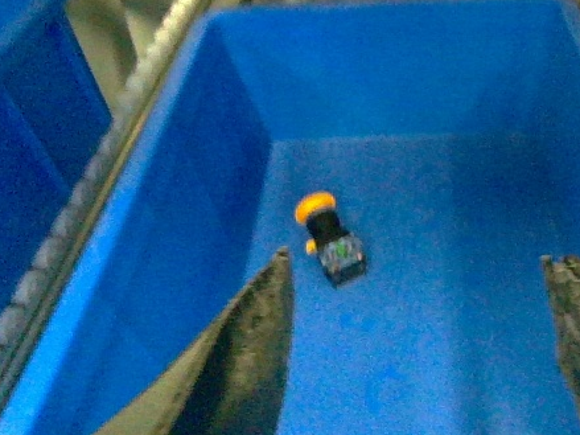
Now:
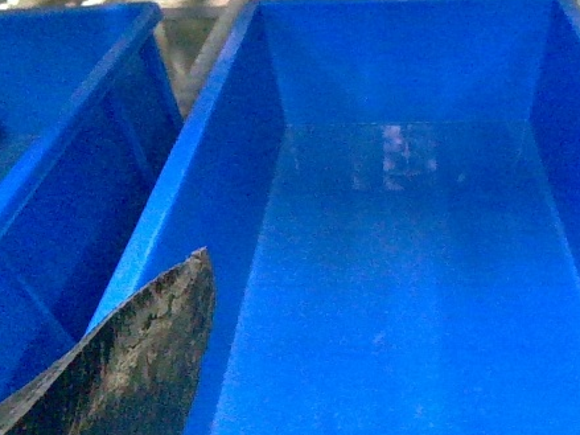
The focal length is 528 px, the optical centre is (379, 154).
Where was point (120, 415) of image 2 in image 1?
on the gripper
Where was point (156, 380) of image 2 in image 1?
on the gripper
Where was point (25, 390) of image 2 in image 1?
on the gripper
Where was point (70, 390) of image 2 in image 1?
on the gripper
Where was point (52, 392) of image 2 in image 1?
on the gripper
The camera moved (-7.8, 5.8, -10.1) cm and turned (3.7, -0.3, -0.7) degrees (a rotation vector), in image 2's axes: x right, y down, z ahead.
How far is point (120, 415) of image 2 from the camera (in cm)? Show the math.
In image 1: it moves with the camera, so can't triangulate
Estimated depth ≈ 7.3 cm
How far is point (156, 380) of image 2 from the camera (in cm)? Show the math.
In image 1: it moves with the camera, so can't triangulate
Estimated depth ≈ 8.1 cm
